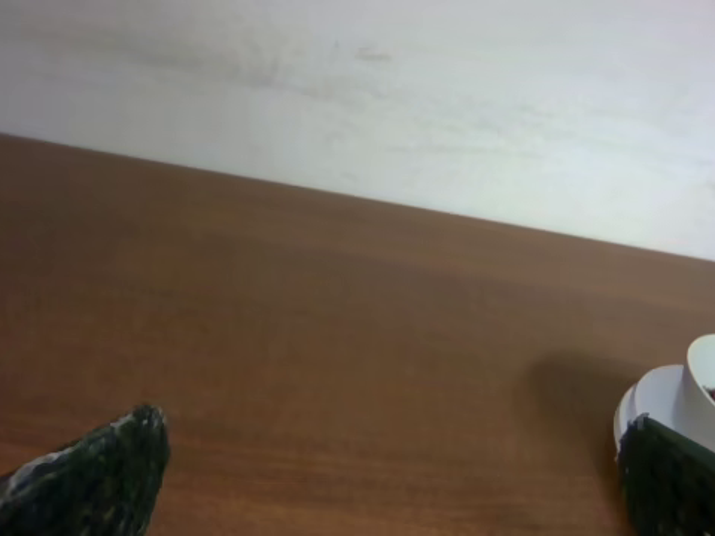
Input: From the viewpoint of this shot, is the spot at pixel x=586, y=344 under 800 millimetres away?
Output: yes
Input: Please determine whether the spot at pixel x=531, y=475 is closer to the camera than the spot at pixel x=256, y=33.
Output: yes
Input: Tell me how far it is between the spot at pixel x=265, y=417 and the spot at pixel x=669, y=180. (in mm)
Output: 549 millimetres
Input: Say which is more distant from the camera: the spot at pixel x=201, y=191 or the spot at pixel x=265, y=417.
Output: the spot at pixel x=201, y=191
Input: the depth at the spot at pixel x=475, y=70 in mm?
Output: 530 millimetres
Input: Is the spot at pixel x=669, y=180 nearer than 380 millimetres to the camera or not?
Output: no
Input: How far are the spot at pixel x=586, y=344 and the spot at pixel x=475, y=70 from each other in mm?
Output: 321 millimetres
